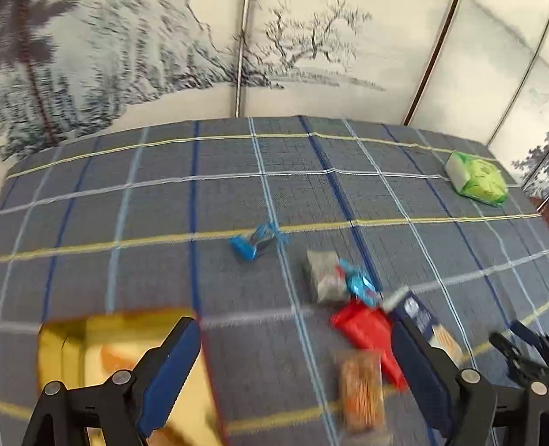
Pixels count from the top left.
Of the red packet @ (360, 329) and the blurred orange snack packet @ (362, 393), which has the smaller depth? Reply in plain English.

Looks like the blurred orange snack packet.

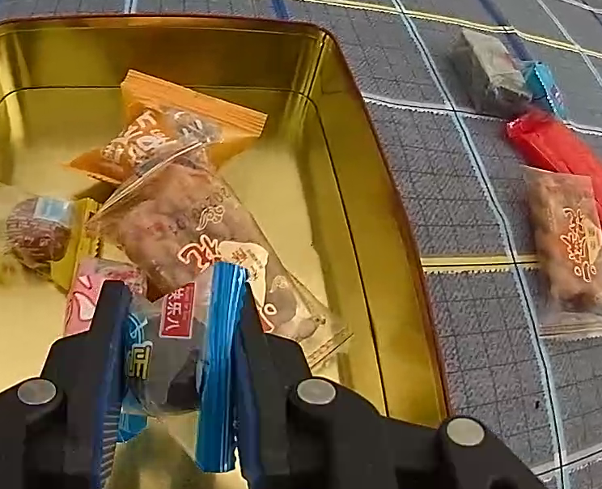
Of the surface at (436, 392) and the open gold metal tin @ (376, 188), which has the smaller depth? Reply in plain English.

Looks like the surface at (436, 392).

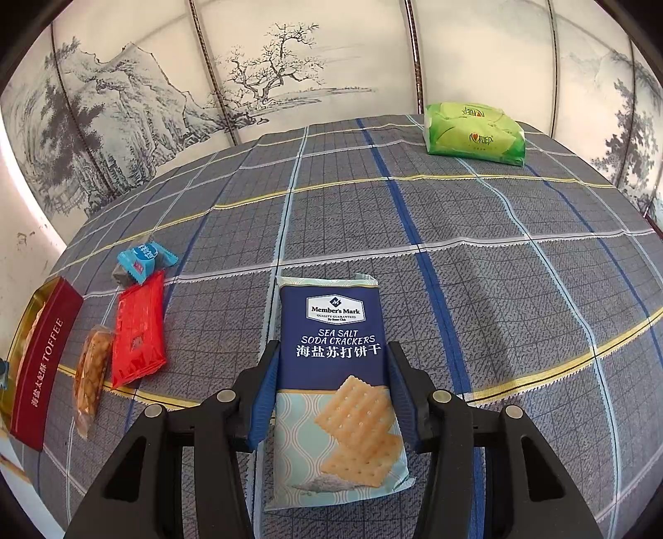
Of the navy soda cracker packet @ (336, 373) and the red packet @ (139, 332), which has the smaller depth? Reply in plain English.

Looks like the navy soda cracker packet.

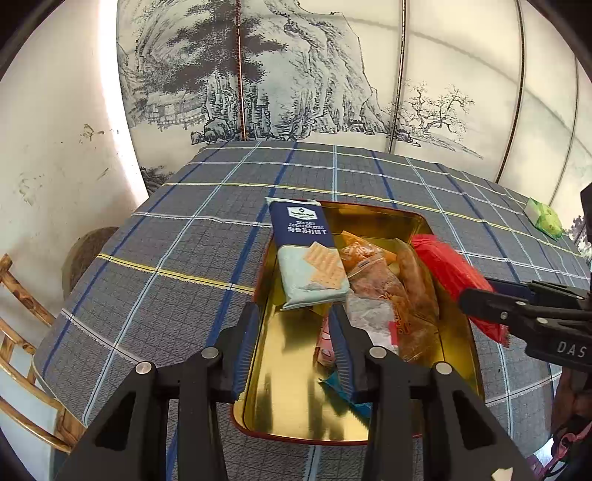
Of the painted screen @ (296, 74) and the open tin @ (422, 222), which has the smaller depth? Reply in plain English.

Looks like the open tin.

